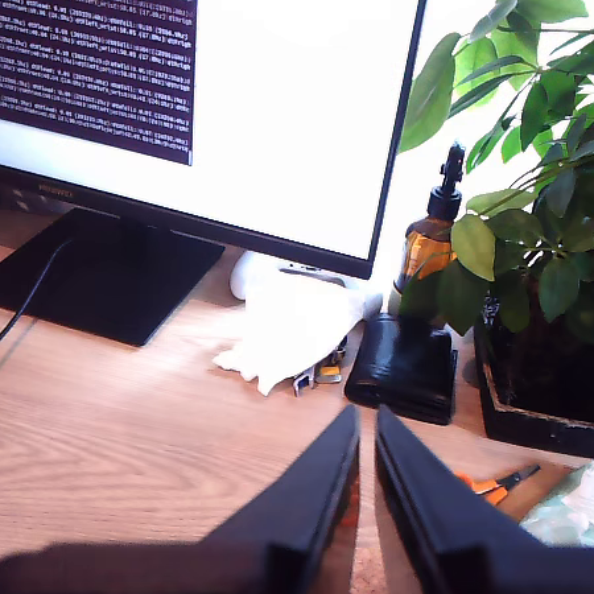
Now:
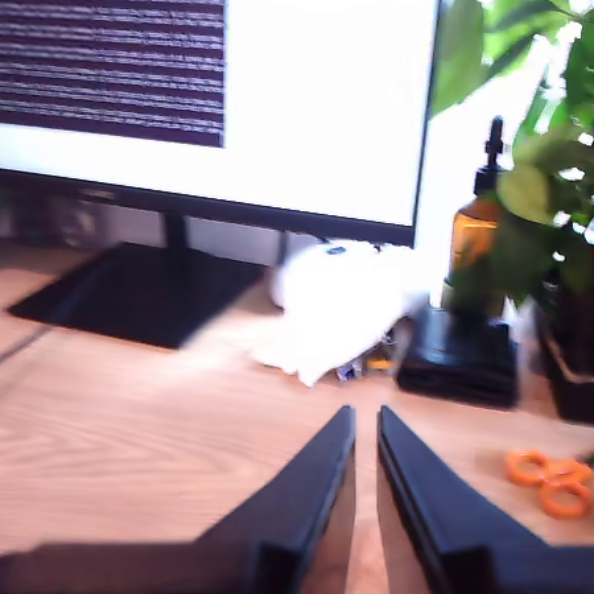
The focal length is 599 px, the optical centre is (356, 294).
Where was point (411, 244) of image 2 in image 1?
[367, 277]
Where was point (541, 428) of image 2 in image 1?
[470, 444]
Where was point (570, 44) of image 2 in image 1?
[531, 86]
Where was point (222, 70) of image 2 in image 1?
[188, 90]
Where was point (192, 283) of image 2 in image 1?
[150, 265]
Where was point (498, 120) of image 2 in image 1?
[457, 149]
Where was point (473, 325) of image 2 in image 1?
[418, 338]
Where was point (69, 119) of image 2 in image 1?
[28, 114]
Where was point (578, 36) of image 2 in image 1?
[538, 80]
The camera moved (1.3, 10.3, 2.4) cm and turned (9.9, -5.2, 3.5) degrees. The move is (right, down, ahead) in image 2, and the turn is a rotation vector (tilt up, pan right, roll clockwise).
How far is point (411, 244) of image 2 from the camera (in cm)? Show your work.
Match in image 1: (367, 277)
Lens distortion: small
Without the rotation = (367, 277) rotated by (-9.9, 5.2, -3.5) degrees = (424, 379)
Disparity in y = 379 - 244 = 135 px
Pixels from centre = 379 - 294 = 85 px
Depth = (focal length * move down - pixels from centre * move ahead) / disparity = (599 * 10.3 - 85 * 2.4) / 135 = (6169.7 - 204) / 135 = 5965.7 / 135 = 44.2 cm
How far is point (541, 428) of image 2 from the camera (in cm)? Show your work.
Match in image 1: (470, 444)
Lens distortion: small
Without the rotation = (470, 444) rotated by (-9.9, 5.2, -3.5) degrees = (550, 555)
Disparity in y = 555 - 428 = 127 px
Pixels from centre = 555 - 294 = 261 px
Depth = (focal length * move down - pixels from centre * move ahead) / disparity = (599 * 10.3 - 261 * 2.4) / 127 = (6169.7 - 626.4) / 127 = 5543.3 / 127 = 43.6 cm
